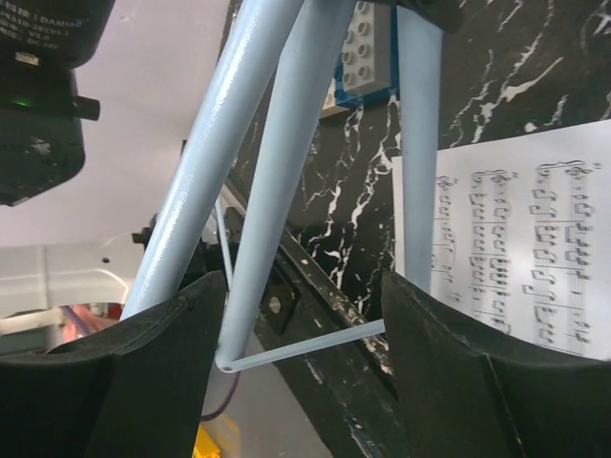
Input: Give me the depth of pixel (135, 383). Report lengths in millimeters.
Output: Roughly 71 mm.
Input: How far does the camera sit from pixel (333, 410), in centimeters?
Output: Roughly 37.6 cm.
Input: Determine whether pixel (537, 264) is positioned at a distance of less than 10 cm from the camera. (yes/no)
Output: No.
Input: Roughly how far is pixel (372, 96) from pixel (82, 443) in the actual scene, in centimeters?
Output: Roughly 30.3 cm.
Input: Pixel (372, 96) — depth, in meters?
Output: Roughly 0.309 m.
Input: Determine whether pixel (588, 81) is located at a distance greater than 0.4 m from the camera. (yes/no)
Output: No.
